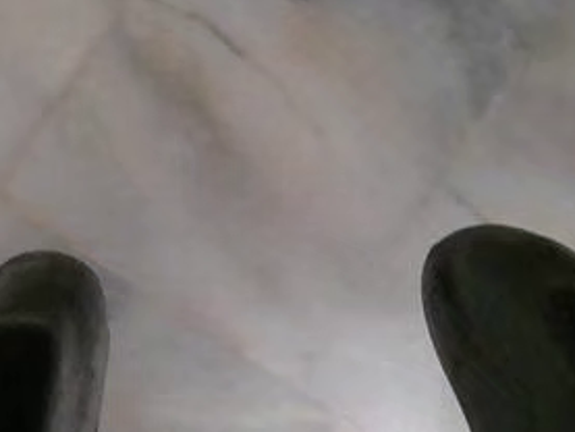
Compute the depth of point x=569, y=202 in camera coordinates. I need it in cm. 69.4
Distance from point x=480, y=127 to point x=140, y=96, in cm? 27.1
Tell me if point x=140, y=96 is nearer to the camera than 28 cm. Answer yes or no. No
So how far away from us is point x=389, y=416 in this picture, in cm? 64.8
